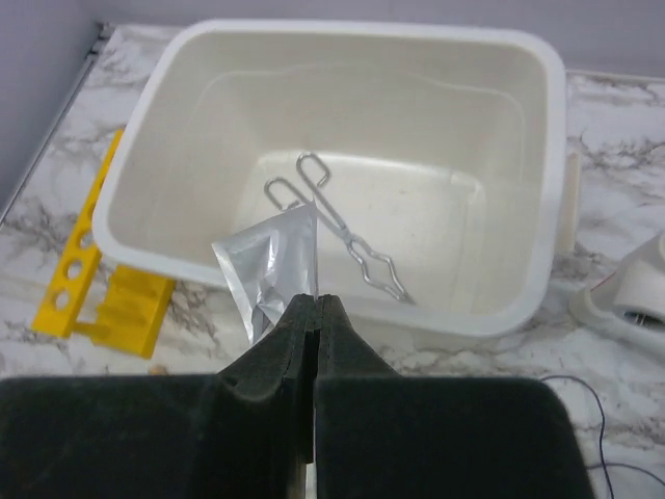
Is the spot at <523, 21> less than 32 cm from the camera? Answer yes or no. No
